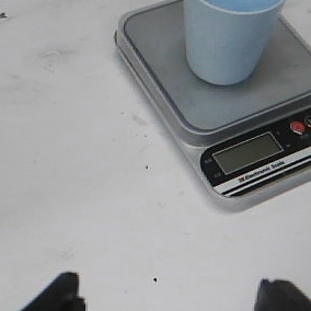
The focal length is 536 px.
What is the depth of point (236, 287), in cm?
37.8
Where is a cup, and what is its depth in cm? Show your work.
Position in the image: (233, 17)
Edges: (184, 19), (277, 19)
Span in pixels = 277 − 184 = 93 px
Physical span ≈ 6.6 cm
Depth = focal length × physical span / span in pixels = 536 × 6.6 / 93 = 38.0 cm
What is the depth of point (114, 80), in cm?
47.6
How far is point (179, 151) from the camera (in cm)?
43.8
